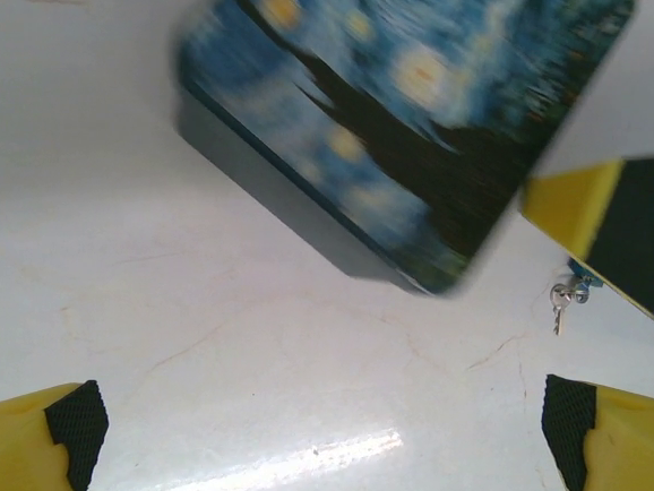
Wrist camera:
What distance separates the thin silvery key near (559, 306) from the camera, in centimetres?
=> ~27.9 centimetres
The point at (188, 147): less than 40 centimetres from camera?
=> yes
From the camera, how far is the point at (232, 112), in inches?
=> ~5.4 inches
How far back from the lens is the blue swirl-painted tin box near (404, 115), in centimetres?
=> ~15.6 centimetres
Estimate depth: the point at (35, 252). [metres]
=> ~0.181 metres
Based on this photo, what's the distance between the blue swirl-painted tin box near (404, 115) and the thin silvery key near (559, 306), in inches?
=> ~7.4 inches
